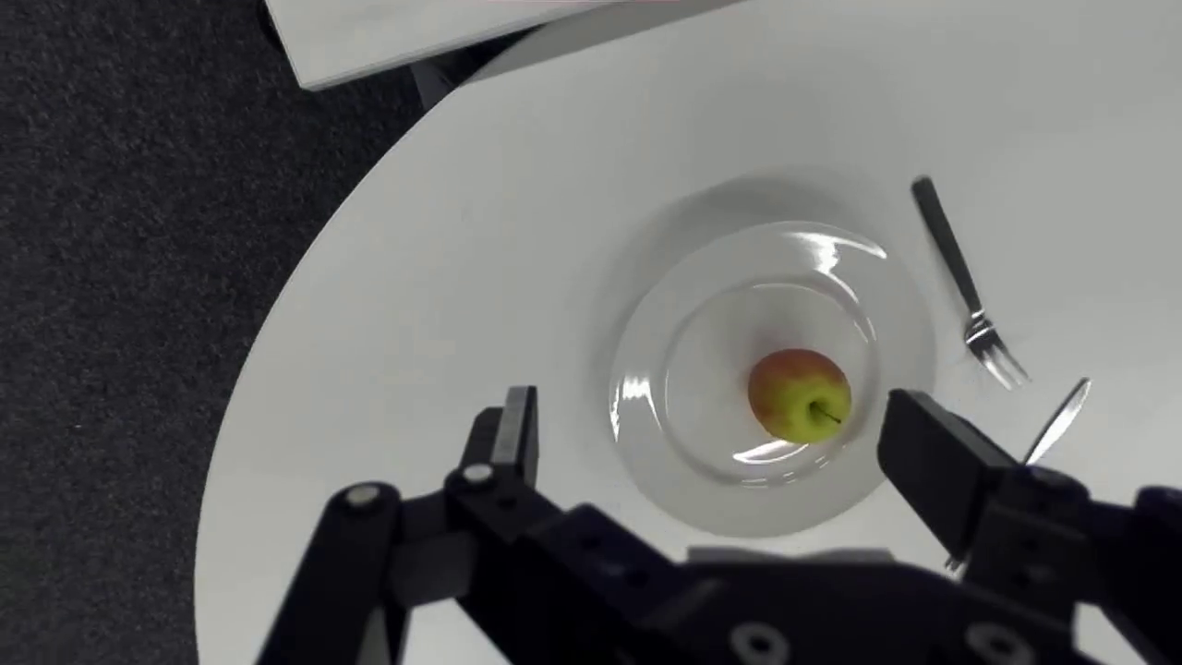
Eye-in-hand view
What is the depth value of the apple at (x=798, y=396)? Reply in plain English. That's 422 millimeters.
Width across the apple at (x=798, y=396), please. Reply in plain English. The apple at (x=798, y=396): about 67 millimeters.
